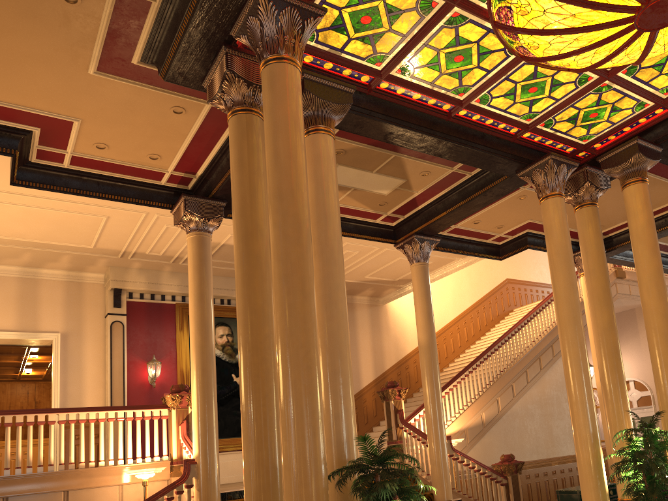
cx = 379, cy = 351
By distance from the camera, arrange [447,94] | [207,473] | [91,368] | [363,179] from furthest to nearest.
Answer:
[91,368] > [363,179] > [207,473] > [447,94]

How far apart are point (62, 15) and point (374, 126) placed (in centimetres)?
340

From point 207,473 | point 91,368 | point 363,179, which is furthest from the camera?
point 91,368

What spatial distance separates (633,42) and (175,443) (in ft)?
26.0

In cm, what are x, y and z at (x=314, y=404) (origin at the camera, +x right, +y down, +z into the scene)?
(-50, 41, 445)

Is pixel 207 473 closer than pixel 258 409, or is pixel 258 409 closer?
pixel 258 409

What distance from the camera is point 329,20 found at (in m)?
5.63

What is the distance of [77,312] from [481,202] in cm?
864

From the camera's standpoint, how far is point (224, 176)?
26.4ft

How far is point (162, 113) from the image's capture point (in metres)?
6.87

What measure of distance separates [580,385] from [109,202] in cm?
788

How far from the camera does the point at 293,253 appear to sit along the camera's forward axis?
182 inches

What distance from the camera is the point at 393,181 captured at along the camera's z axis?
920cm

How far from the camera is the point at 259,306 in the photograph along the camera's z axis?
5.25 metres

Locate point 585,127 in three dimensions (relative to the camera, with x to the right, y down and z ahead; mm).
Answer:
(2911, -3201, 8105)

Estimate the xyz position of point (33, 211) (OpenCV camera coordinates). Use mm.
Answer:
(-5667, -2284, 9260)

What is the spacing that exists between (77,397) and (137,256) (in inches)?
125

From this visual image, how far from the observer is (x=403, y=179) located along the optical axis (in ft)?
30.0

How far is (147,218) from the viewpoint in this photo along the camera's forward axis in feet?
32.5

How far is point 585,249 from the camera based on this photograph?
8.73 meters

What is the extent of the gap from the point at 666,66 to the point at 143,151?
22.1ft

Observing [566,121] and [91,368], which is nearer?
[566,121]

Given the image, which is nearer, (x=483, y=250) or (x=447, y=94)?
(x=447, y=94)
